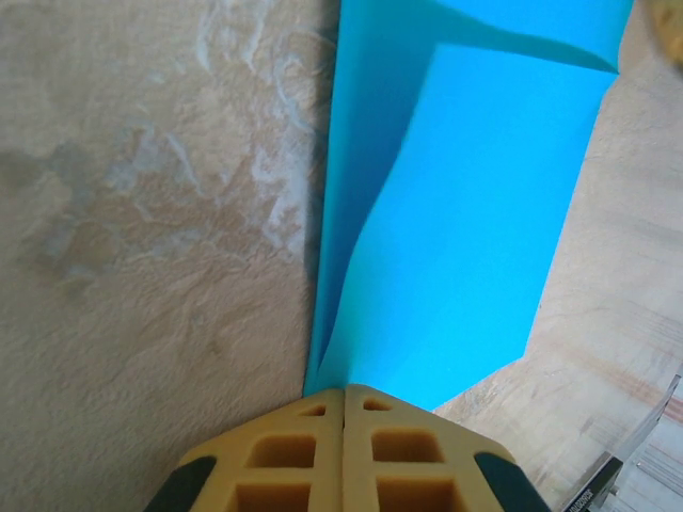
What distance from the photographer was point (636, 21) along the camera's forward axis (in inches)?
4.46

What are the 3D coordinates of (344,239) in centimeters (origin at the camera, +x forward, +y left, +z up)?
(7.5, -0.1, 0.2)

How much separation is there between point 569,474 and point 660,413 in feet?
1.20

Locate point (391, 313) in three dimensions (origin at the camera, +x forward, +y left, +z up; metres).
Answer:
(0.091, -0.012, -0.013)

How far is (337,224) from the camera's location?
2.87 inches

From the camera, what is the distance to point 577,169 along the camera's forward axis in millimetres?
122

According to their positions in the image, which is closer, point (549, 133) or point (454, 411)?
point (549, 133)

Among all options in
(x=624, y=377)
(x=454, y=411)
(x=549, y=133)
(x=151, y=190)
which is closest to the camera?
(x=151, y=190)

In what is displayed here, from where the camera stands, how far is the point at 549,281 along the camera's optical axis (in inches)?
5.67

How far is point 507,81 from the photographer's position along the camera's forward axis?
86 millimetres

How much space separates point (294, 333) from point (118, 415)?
0.03 m

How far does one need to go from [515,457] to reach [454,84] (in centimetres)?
19.4

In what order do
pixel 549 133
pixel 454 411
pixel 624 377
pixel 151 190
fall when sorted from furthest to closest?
1. pixel 624 377
2. pixel 454 411
3. pixel 549 133
4. pixel 151 190

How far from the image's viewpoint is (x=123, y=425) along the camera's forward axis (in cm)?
6.2

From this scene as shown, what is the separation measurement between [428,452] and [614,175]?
12.7 cm

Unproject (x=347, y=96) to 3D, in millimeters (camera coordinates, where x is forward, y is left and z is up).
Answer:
(64, -2, 24)

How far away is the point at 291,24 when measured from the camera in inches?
2.17

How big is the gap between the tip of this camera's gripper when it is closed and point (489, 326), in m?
0.06

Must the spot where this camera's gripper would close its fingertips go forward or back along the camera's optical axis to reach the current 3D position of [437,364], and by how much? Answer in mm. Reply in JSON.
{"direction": "forward", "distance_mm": 19}

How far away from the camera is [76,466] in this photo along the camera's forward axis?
0.197ft

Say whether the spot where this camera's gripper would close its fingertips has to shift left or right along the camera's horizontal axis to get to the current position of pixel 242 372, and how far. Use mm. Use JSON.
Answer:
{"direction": "left", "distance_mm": 17}

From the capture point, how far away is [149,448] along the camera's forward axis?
6.7cm

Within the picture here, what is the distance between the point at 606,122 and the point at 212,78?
4.88 inches

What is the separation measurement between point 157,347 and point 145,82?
0.04 meters

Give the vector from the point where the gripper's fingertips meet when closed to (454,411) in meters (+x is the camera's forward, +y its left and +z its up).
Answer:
(0.042, -0.038, -0.018)

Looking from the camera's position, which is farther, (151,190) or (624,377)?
(624,377)
